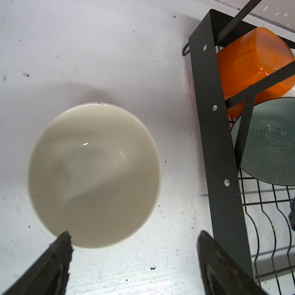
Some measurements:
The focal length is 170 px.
The cream bowl at 95,176 less wide than 2.5 inches? (Y/N)
Answer: N
Range to the cream bowl at 95,176, in inches? A rough figure will do.
Answer: 8
